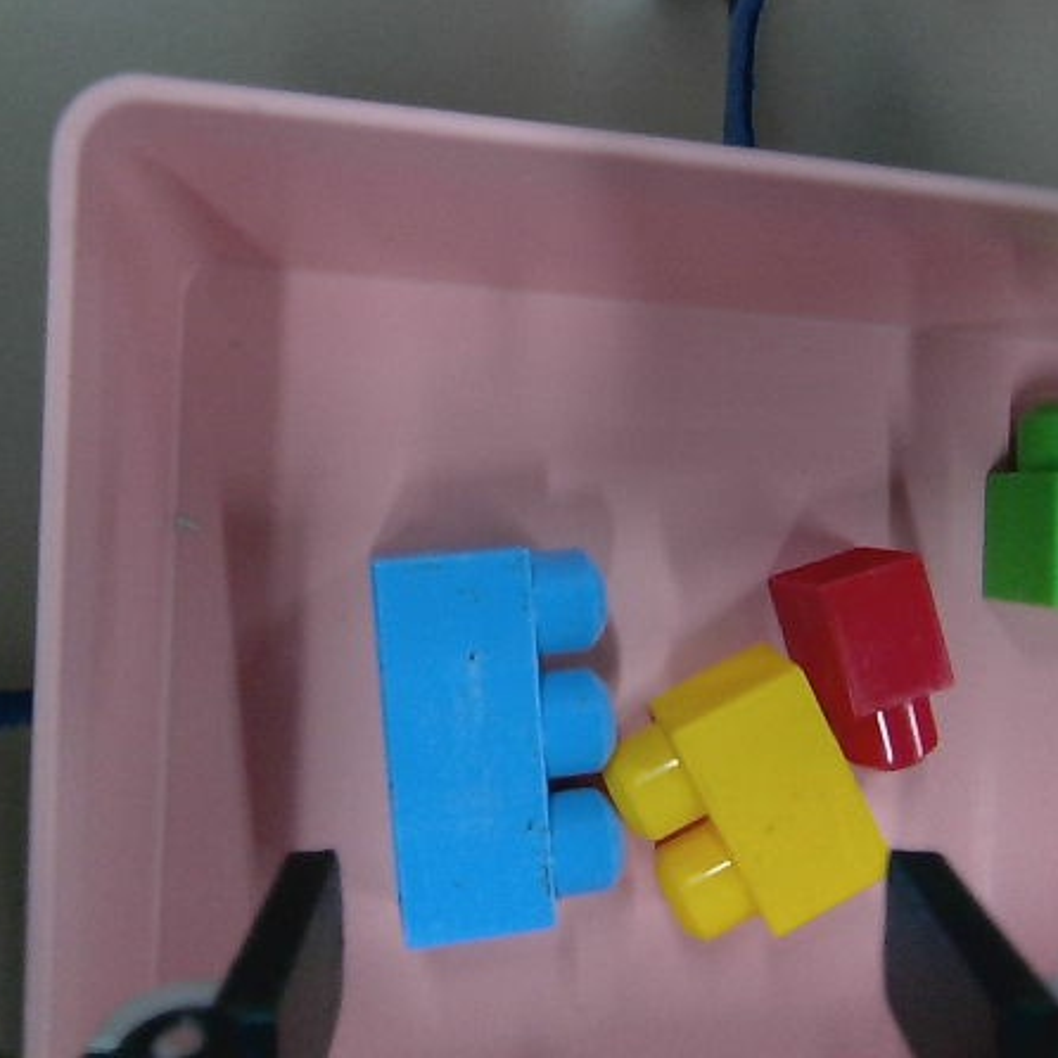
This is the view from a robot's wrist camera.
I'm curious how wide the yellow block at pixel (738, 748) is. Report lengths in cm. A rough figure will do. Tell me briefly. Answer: In reality, the yellow block at pixel (738, 748) is 6 cm wide.
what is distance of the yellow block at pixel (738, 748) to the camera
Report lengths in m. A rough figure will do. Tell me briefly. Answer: The yellow block at pixel (738, 748) lies at roughly 0.30 m from the camera.
